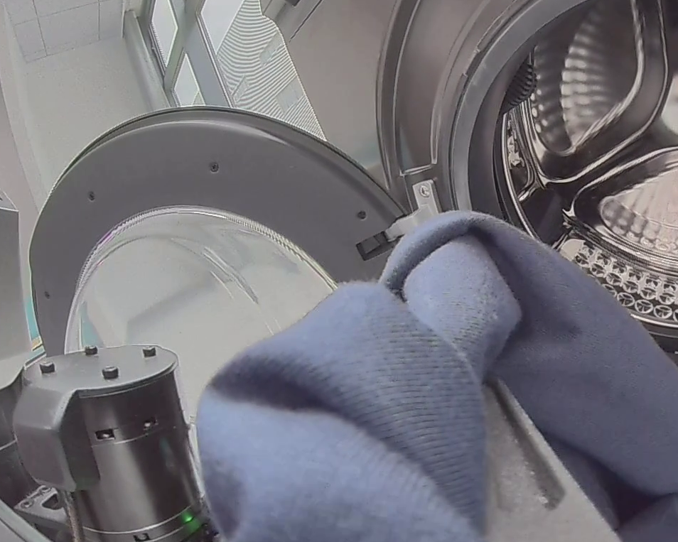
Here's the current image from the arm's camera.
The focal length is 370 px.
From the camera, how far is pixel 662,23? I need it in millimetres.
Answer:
I'd estimate 243 millimetres.
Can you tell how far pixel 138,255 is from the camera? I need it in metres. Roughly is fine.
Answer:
Somewhere near 0.33 metres.
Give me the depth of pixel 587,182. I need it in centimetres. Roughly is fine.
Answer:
Close to 45 centimetres.
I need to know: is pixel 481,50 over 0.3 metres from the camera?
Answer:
No
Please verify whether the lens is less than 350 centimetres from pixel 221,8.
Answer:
Yes
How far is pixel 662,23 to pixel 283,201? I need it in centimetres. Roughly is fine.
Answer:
I'd say 46 centimetres.
